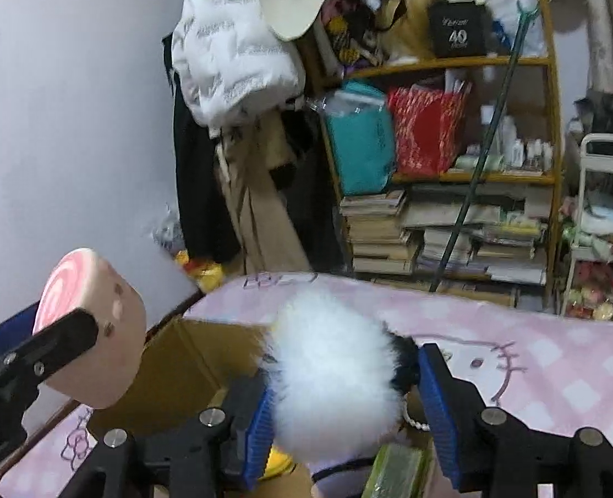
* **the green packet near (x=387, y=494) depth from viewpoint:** 14.1 cm
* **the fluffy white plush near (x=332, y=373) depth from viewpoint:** 8.6 cm
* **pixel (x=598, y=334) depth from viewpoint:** 27.5 cm
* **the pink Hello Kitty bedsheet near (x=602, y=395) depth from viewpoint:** 20.8 cm
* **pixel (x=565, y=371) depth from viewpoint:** 25.4 cm
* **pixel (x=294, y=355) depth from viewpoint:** 9.2 cm
